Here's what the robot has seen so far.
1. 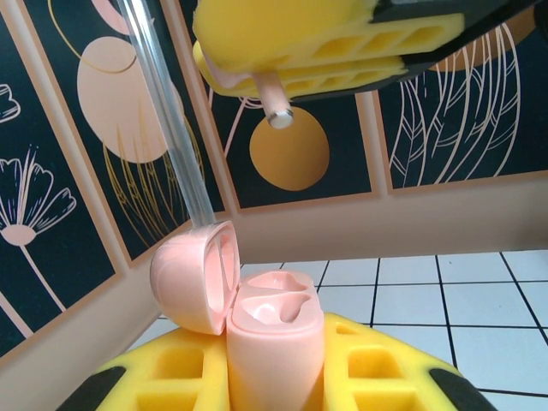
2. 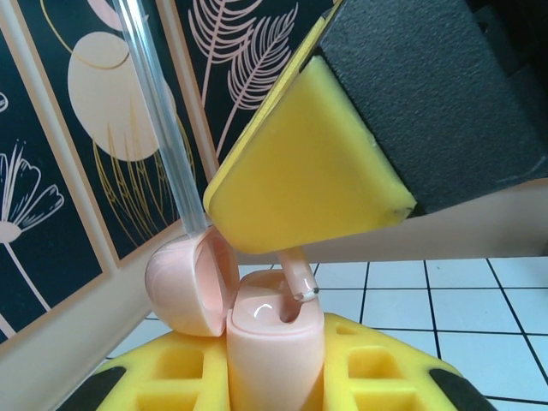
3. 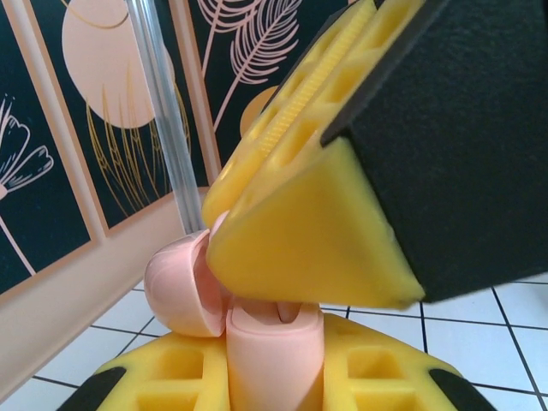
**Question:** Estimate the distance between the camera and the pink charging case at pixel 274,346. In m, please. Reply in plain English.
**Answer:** I'd estimate 0.066 m.

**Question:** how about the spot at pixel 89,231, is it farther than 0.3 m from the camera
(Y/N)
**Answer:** Y

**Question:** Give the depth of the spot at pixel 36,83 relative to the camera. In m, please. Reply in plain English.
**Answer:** The spot at pixel 36,83 sits about 0.501 m away.

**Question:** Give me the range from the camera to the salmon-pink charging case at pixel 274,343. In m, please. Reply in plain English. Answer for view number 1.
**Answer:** Looks like 0.065 m.

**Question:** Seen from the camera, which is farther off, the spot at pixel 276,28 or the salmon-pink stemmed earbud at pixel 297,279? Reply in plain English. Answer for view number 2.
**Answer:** My answer is the spot at pixel 276,28.

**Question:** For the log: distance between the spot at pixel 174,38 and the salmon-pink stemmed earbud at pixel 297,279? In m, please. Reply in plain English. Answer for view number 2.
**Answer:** About 0.756 m apart.

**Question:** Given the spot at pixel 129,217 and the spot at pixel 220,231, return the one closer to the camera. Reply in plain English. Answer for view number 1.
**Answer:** The spot at pixel 220,231, by the look of it.

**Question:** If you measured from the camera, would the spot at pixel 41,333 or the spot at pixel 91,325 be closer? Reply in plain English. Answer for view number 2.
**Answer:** The spot at pixel 41,333 is in front.

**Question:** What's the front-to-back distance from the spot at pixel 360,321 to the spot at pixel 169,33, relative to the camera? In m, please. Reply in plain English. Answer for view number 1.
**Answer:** Around 0.213 m, I think.

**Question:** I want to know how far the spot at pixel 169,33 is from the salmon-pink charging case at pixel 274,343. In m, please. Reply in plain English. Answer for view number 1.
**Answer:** About 0.788 m apart.

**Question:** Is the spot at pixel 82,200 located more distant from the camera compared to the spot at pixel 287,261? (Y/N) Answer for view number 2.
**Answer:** Y

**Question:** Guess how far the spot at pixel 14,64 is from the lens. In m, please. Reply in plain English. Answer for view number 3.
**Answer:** The spot at pixel 14,64 sits about 0.472 m away.

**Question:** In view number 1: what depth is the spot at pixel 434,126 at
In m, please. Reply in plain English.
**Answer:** Roughly 0.609 m from the viewpoint.

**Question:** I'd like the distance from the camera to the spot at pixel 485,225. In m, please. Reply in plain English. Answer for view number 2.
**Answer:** 0.636 m or so.

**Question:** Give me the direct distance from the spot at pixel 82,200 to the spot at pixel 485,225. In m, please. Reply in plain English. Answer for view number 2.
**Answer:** I get 0.733 m.

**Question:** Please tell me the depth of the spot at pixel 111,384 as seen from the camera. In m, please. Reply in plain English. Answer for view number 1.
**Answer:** It's 0.062 m away.

